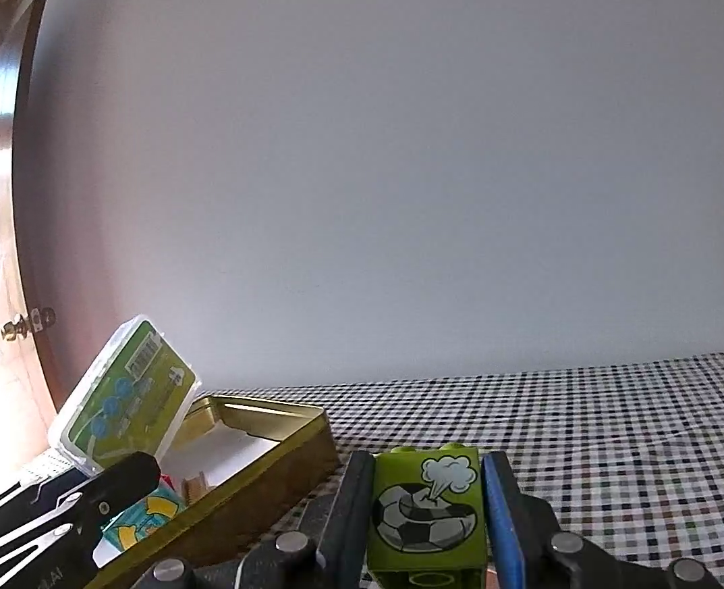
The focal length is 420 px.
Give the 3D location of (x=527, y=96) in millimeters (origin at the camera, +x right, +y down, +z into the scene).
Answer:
(180, -237, 416)

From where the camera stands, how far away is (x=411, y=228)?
0.499 m

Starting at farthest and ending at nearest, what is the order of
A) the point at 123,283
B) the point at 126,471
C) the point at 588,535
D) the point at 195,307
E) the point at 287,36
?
1. the point at 123,283
2. the point at 195,307
3. the point at 287,36
4. the point at 588,535
5. the point at 126,471

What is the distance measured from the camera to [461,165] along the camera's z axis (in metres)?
0.461

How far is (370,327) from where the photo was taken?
543mm

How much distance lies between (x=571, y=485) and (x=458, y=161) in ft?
1.208

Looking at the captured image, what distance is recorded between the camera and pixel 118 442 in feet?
0.488

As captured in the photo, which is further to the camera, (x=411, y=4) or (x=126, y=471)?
(x=411, y=4)

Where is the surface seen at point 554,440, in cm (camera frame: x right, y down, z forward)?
(15.7, 11.8, 29.7)

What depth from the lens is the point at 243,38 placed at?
54.6 centimetres

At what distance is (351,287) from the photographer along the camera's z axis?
544 mm

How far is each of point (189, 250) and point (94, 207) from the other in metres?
0.337

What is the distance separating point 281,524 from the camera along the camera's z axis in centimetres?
26.7

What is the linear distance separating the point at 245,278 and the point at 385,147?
280mm

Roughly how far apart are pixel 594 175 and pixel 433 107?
20.5cm

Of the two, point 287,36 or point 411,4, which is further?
point 287,36

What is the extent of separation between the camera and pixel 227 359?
0.655 meters

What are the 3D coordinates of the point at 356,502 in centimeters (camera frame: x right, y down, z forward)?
(-0.2, 4.9, 8.9)

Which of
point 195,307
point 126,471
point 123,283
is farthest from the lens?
point 123,283

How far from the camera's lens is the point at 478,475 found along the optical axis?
101 mm

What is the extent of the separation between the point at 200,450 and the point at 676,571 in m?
0.436

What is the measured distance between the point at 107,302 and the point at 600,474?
0.905 m

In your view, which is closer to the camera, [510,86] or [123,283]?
[510,86]
